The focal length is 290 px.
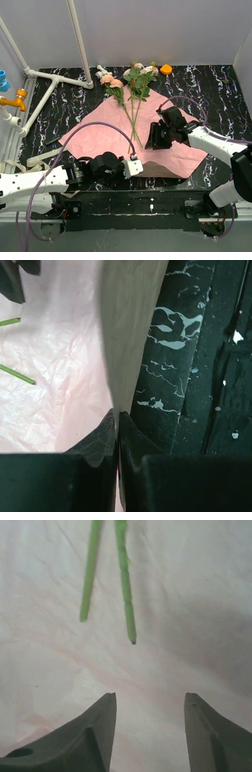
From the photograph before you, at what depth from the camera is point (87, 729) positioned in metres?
0.09

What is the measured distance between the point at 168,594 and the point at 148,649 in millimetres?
42

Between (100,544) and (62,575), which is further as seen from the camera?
(62,575)

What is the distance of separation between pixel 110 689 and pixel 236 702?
104 mm

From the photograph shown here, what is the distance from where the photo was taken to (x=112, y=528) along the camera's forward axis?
0.18 metres

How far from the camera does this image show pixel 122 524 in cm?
17.6

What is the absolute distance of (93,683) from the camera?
24.4cm

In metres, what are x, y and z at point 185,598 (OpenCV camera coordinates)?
(0.035, -0.028, 0.166)

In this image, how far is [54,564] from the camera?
0.721 feet

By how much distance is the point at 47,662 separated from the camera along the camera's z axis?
0.883 feet

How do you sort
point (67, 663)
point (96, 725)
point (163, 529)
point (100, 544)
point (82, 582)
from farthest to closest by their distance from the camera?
point (67, 663)
point (82, 582)
point (100, 544)
point (163, 529)
point (96, 725)

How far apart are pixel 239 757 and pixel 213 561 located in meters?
0.12

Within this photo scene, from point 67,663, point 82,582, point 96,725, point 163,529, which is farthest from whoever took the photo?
point 67,663

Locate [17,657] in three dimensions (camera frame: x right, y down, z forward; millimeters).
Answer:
(-106, 12, 294)

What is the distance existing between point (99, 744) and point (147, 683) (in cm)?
11.7

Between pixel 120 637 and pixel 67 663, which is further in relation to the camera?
pixel 67 663

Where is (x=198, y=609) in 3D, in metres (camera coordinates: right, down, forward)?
(0.042, -0.021, 0.164)

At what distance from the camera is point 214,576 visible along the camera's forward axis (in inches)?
5.98

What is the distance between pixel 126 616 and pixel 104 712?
95mm

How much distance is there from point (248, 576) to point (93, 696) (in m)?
0.16

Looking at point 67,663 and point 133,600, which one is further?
point 67,663

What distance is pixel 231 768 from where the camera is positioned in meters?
0.06

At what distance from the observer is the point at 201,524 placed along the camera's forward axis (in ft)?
0.48
